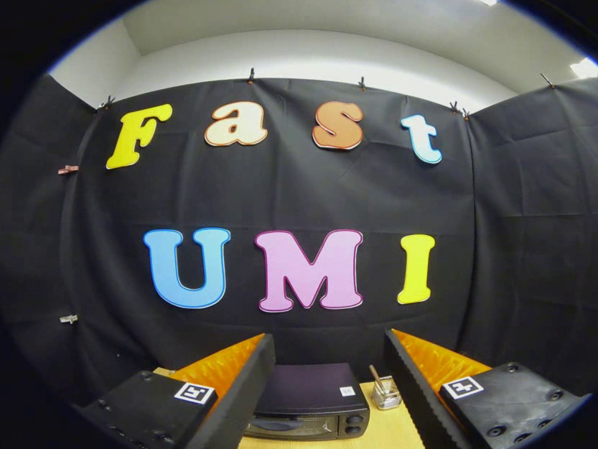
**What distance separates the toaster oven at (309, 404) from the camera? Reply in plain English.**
Seen from the camera, the toaster oven at (309, 404) lies at a depth of 13.8 inches.

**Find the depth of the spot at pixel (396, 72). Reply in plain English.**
From the lens, the spot at pixel (396, 72) is about 38.8 inches away.

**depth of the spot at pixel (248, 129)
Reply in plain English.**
The spot at pixel (248, 129) appears at a camera distance of 32.4 inches.

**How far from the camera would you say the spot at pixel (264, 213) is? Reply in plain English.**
From the lens, the spot at pixel (264, 213) is about 32.1 inches away.

